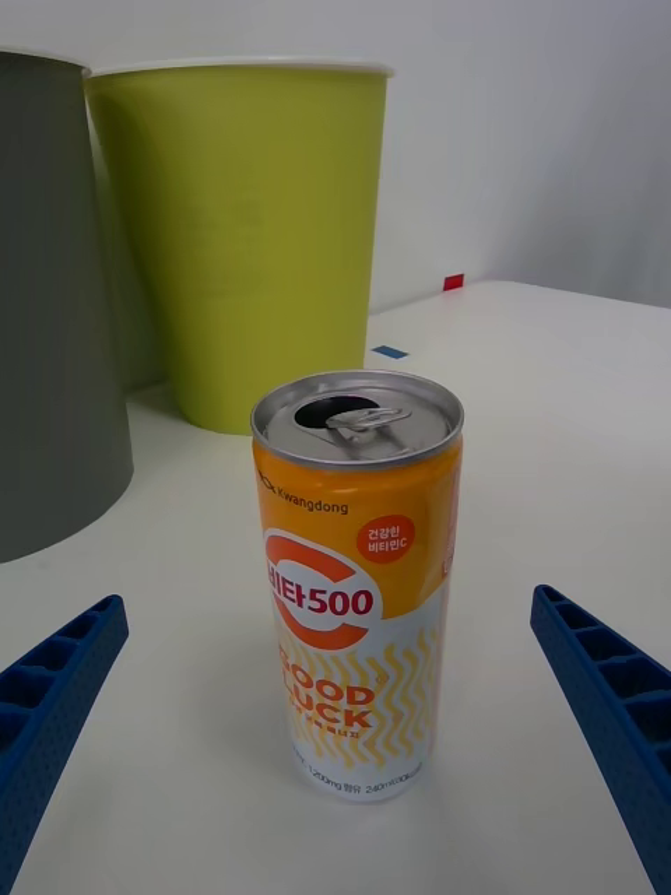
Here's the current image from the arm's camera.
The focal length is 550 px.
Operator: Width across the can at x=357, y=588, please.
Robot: Close to 4.7 cm.
